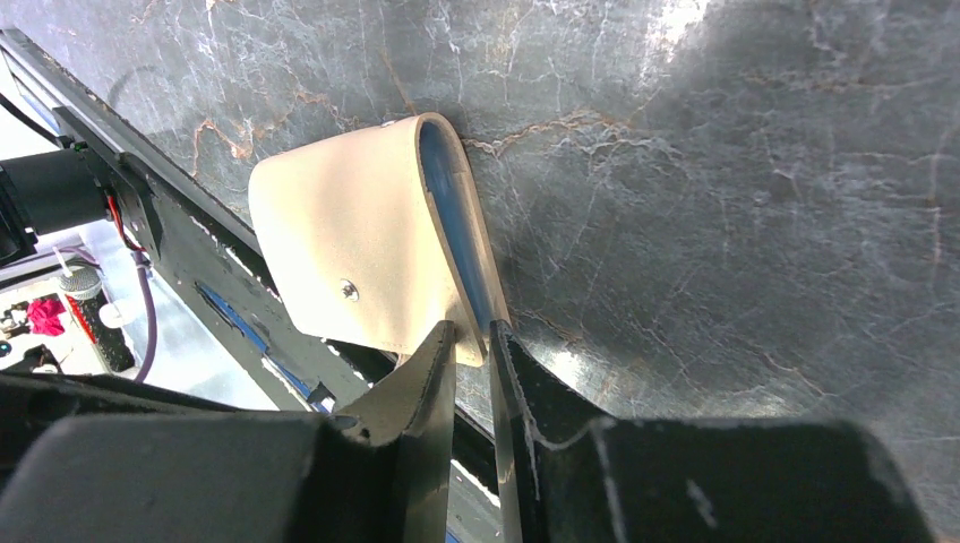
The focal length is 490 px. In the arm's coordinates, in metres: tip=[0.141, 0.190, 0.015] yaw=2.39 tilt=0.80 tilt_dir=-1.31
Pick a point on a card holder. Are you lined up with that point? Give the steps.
Card holder: pixel (351, 260)
Going straight down, the gripper lands at: (473, 329)
Offset right in the image ≈ -0.046 m
Offset up in the image ≈ 0.012 m
Image right, in the arm's axes = (cos(yaw), sin(yaw)) = (cos(2.39), sin(2.39)) = (-0.731, 0.683)
Image up, in the arm's axes = (-sin(yaw), cos(yaw)) = (-0.683, -0.731)
Move = offset right × image right + offset up × image up = -0.046 × (-0.731, 0.683) + 0.012 × (-0.683, -0.731) = (0.025, -0.040) m
Target = tip + move = (0.141, 0.190) + (0.025, -0.040) = (0.166, 0.150) m
Length of the move = √(0.025² + (-0.040)²) = 0.047 m
Lined up (within 0.02 m)? 0.047 ≥ 0.02, so no
